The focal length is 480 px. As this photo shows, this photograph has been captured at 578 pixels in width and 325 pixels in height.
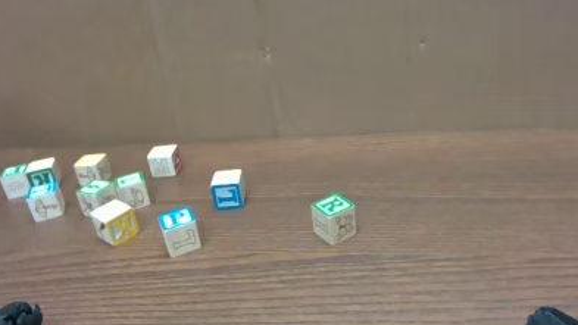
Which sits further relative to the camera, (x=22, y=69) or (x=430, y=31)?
(x=22, y=69)

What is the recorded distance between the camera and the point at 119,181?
524 mm

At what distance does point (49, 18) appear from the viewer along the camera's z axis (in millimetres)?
652

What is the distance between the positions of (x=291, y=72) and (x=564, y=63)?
0.322 m

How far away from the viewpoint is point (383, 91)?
598 millimetres

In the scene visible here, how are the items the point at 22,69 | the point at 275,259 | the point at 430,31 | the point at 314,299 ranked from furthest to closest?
the point at 22,69, the point at 430,31, the point at 275,259, the point at 314,299

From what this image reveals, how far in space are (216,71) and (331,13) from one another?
0.555ft

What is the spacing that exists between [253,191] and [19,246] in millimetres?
245

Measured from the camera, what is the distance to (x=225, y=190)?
49.0cm

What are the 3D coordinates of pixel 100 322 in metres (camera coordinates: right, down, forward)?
(-0.146, 0.125, 0.374)

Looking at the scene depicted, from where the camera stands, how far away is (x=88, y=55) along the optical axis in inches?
26.13

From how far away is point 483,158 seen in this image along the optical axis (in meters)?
0.532

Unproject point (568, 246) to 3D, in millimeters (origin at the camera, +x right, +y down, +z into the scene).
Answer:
(227, 68, 382)

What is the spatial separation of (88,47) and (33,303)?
1.246 ft

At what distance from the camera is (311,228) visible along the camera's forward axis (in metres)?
0.452

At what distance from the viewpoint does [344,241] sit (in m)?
0.426

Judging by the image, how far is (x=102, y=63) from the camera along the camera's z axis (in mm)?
665

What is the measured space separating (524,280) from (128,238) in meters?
0.355

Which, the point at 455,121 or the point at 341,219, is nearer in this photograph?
the point at 341,219

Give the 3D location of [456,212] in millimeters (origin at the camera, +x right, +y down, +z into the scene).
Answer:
(157, 47, 444)

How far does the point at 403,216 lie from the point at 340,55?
235mm

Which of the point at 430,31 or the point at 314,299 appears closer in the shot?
the point at 314,299

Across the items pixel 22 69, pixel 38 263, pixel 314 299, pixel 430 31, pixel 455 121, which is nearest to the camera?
pixel 314 299
